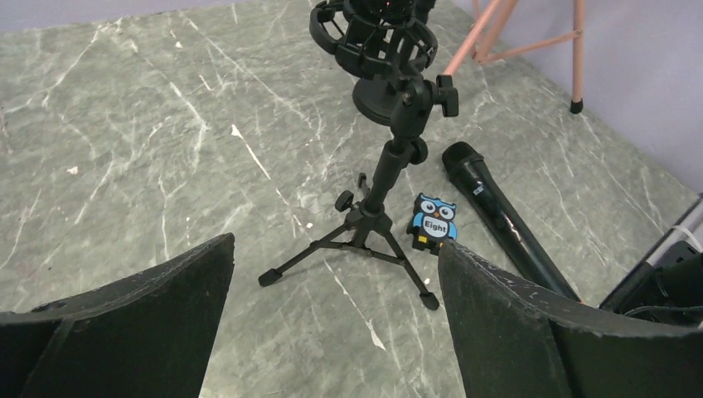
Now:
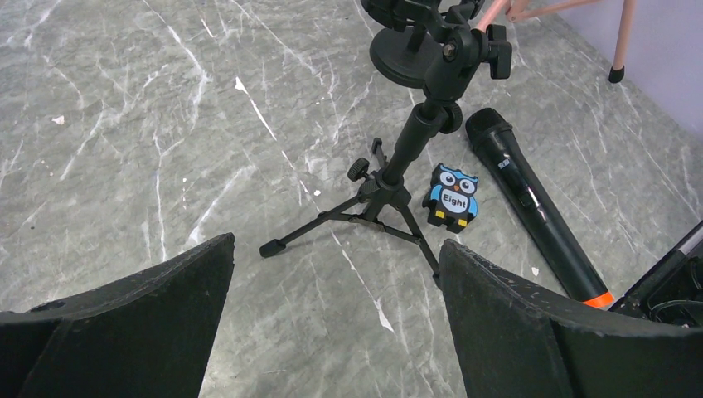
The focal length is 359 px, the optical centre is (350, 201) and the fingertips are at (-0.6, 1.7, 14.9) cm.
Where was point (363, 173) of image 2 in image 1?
[348, 204]
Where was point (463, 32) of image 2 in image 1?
[416, 82]
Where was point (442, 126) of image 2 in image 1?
[410, 158]
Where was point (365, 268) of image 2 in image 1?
[356, 292]
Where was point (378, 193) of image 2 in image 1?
[362, 221]
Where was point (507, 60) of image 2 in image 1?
[454, 102]
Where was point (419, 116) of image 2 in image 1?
[390, 151]
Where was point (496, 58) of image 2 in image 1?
[446, 101]
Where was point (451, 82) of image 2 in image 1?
[412, 122]
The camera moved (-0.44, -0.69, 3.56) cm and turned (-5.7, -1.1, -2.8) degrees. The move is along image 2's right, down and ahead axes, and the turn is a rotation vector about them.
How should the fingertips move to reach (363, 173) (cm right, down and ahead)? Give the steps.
Same point in image 1: (348, 204)
Lens distortion: small
With the camera's turn undone = (348, 204) rotated by (5.7, 1.1, 2.8) degrees = (356, 168)
Shift in x = 356 - 363 = -7 px, too small to triangulate
Depth by eye ≈ 30.1 cm
Right of the camera = (x - centre x) · depth / focal length = (363 - 350) · 30.1 / 359 = 1.1 cm
Down from the camera = (y - centre y) · depth / focal length = (173 - 201) · 30.1 / 359 = -2.3 cm
Offset = (right, down, depth) - fingertips = (1.1, -2.3, 30.1) - (-0.6, 1.7, 14.9) = (1.7, -4.0, 15.2) cm
If I closed now, would that point be between the fingertips? no
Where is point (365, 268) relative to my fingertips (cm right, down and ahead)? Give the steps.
Same point in image 1: (356, 292)
Lens distortion: small
With the camera's turn undone = (356, 292) rotated by (5.7, 1.1, 2.8) degrees = (359, 255)
Shift in y = 255 - 268 = -13 px
Pixels from centre = 255 - 201 = 54 px
Depth = (focal length · move down - pixels from centre · move ahead) / shift = (359 · (-0.69) - 54 · 3.56) / (-13) = (-247.71 - 192.24) / (-13) = -439.95 / (-13) = 33.8 cm
Right of the camera = (x - centre x) · depth / focal length = (365 - 350) · 33.8 / 359 = 1.4 cm
Down from the camera = (y - centre y) · depth / focal length = (268 - 201) · 33.8 / 359 = 6.3 cm
Offset = (right, down, depth) - fingertips = (1.4, 6.3, 33.8) - (-0.6, 1.7, 14.9) = (2.0, 4.6, 18.9) cm
If I closed now, would that point be between the fingertips? no
